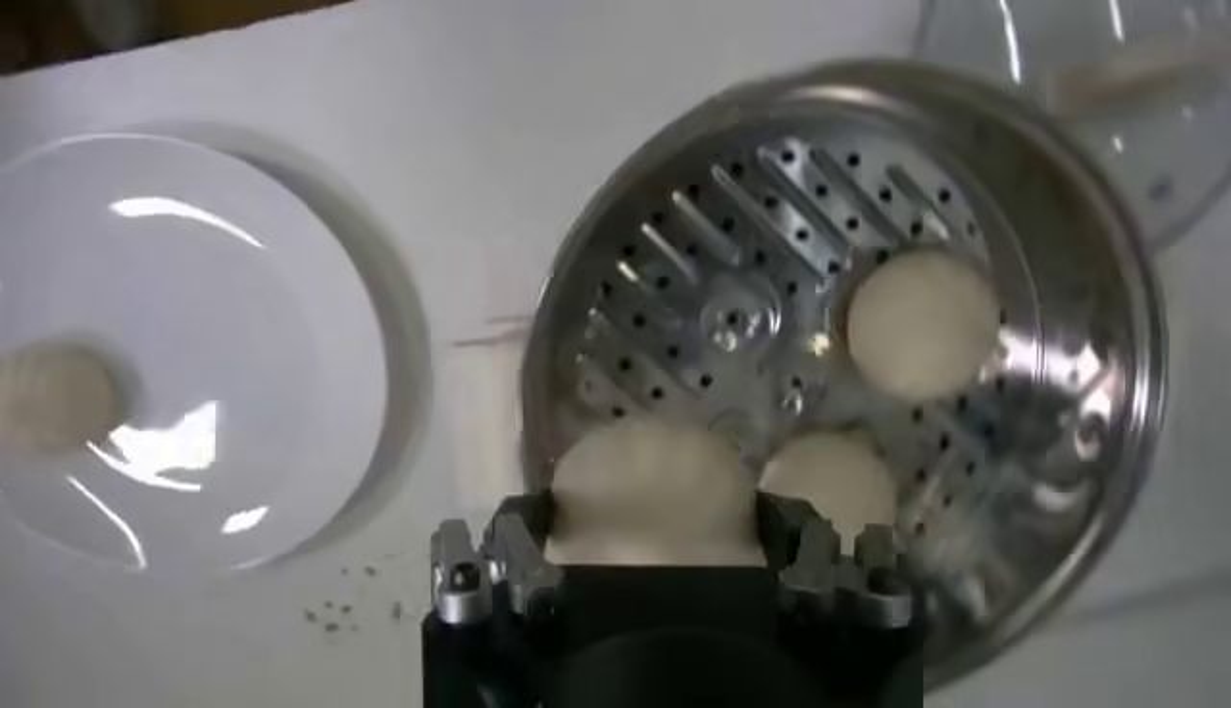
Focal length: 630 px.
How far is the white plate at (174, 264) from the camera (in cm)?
47.6
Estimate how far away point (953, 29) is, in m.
0.460
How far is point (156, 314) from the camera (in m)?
0.455
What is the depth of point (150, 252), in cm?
44.6
